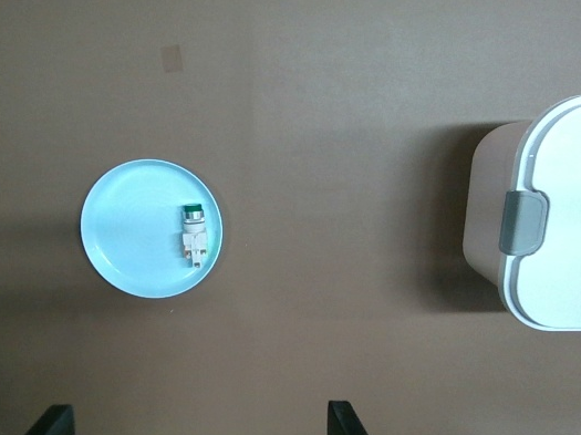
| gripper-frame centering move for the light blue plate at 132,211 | left: 120 millimeters; up: 77 millimeters |
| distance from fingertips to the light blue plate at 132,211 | 434 millimeters |
